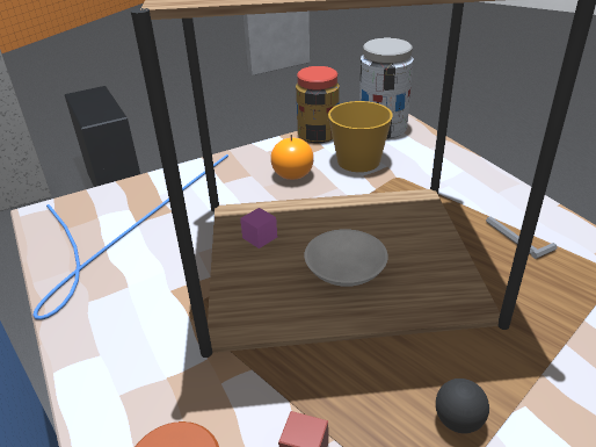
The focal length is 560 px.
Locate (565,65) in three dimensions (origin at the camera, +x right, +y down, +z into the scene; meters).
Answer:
(0.190, -0.112, 0.392)

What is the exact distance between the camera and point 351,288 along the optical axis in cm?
59.6

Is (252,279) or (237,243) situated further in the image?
(237,243)

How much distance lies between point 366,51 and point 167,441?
629 millimetres

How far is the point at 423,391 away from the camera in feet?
1.62

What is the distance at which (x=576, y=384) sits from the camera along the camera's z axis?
496 millimetres

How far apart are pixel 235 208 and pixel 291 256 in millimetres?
123

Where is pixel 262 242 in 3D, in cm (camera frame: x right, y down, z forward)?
(-4.2, 2.2, 65.5)

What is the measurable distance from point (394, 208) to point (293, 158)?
0.15 metres

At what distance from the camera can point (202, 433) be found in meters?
0.35

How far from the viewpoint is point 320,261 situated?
62.3 cm

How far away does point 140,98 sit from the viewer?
107.20 inches

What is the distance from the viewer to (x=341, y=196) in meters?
0.74

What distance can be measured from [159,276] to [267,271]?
0.12 m

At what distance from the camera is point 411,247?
647 millimetres
